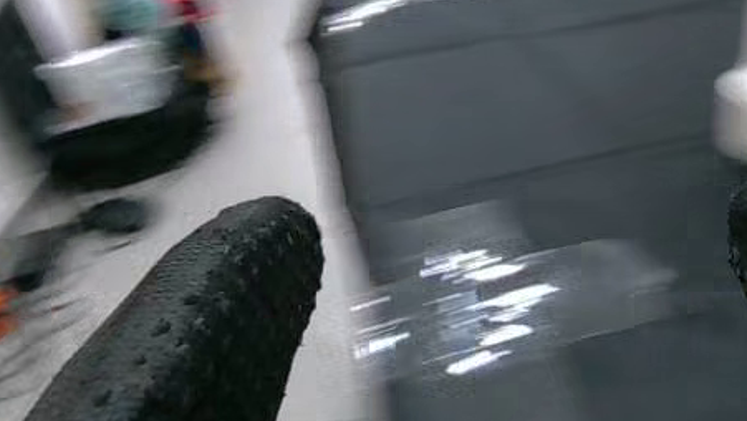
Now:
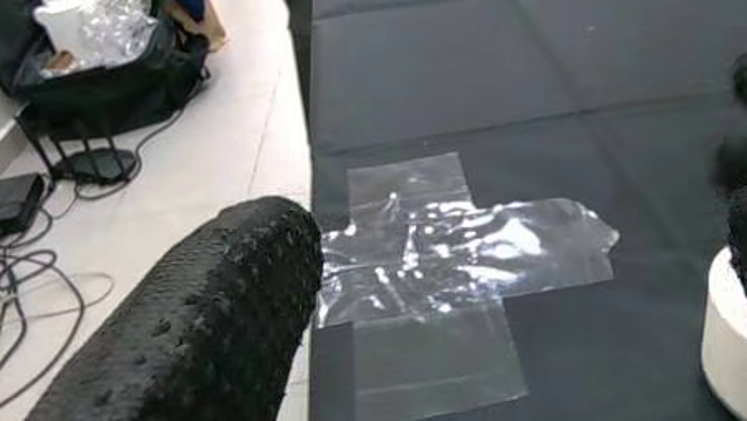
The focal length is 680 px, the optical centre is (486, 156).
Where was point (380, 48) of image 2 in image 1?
[406, 97]
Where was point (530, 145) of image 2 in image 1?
[565, 188]
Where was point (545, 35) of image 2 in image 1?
[567, 76]
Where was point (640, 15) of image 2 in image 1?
[657, 51]
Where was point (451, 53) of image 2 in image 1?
[476, 99]
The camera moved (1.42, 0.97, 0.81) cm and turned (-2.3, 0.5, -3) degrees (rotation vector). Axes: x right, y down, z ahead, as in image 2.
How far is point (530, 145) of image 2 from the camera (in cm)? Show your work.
Match in image 1: (565, 188)
Lens distortion: small
With the camera's turn undone = (565, 188) rotated by (2.3, -0.5, 3) degrees = (558, 165)
Shift in x = 558 - 530 = 28 px
Pixels from centre = 558 - 486 = 72 px
Depth = (focal length · move right - pixels from centre · move ahead) / shift = (680 · 1.42 - 72 · 0.81) / 28 = (965.6 - 58.32) / 28 = 907.28 / 28 = 32.4 cm
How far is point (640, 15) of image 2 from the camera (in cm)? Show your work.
Match in image 1: (657, 51)
Lens distortion: small
With the camera's turn undone = (657, 51) rotated by (2.3, -0.5, 3) degrees = (658, 32)
Shift in x = 658 - 640 = 18 px
Pixels from centre = 658 - 486 = 172 px
Depth = (focal length · move right - pixels from centre · move ahead) / shift = (680 · 1.42 - 172 · 0.81) / 18 = (965.6 - 139.32) / 18 = 826.28 / 18 = 45.9 cm
